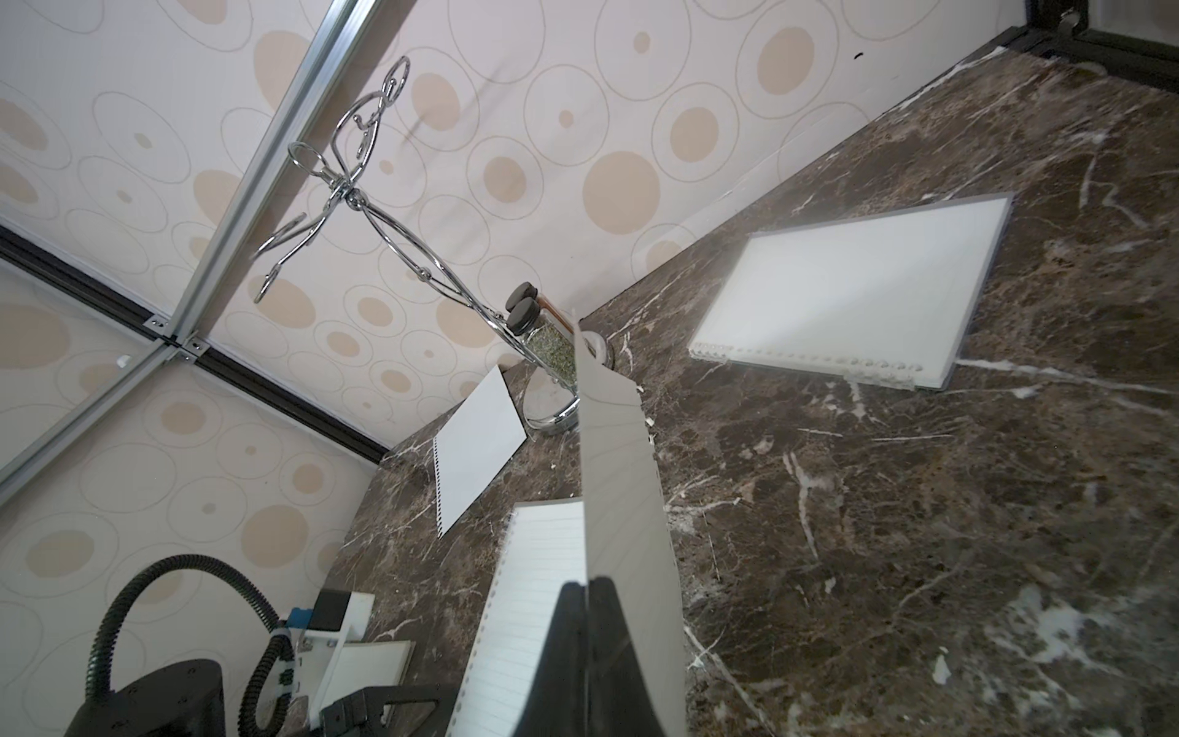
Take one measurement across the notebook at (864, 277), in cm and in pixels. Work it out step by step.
Actual size ≈ 20.5 cm
Opposite edges: (738, 259), (978, 294)
Size in pixels = sqrt((978 - 738)^2 + (294 - 259)^2) = 243 px
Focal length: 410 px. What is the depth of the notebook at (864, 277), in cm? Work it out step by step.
Depth = focal length * actual size / size in pixels = 410 * 20.5 / 243 = 34.6 cm
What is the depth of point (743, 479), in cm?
30.8
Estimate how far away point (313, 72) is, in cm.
44.9
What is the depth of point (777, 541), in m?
0.27
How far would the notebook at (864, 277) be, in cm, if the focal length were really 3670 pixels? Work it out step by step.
Depth = focal length * actual size / size in pixels = 3670 * 20.5 / 243 = 309.6 cm
